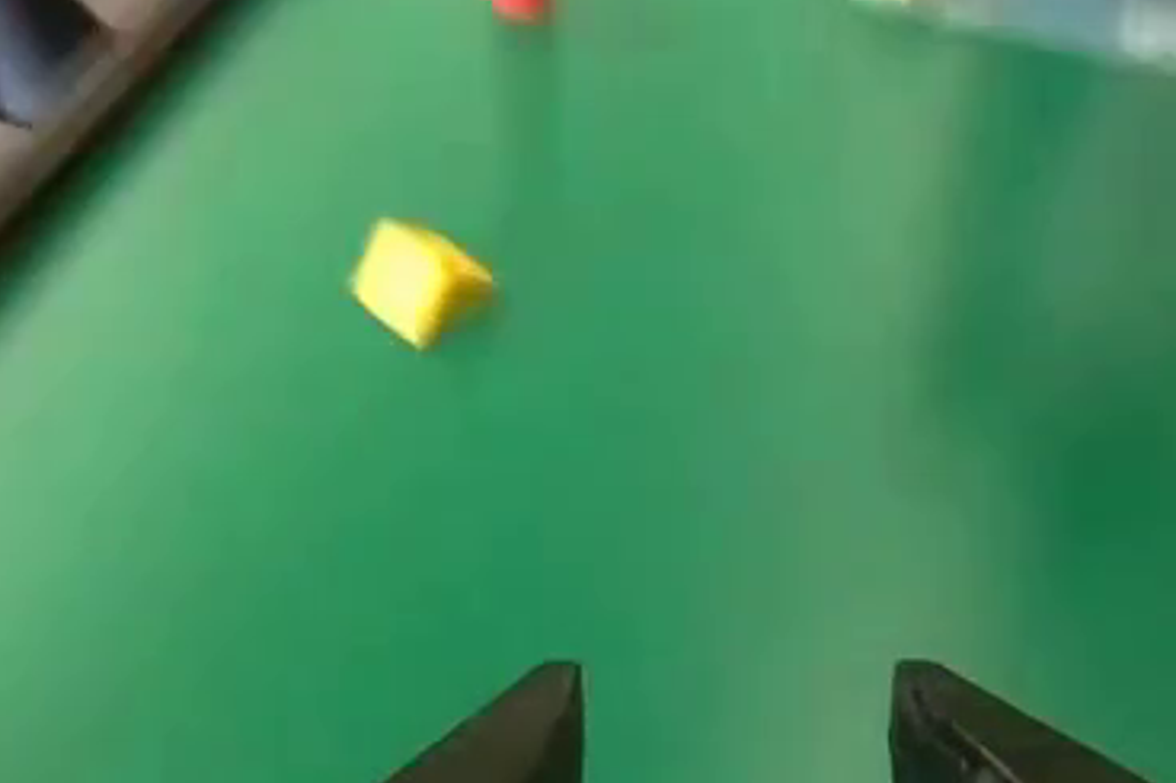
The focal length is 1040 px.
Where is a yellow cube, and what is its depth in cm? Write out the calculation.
Location: (423, 279)
Edge pixels: (365, 248), (472, 319)
Size in the image = sqrt((472 - 365)**2 + (319 - 248)**2) = 128 px
Physical size ~ 4.6 cm
Distance = focal length * physical size / size in the image = 1040 * 4.6 / 128 = 37.4 cm
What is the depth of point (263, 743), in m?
0.29
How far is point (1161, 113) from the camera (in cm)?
42.3
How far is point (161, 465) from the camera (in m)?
0.34
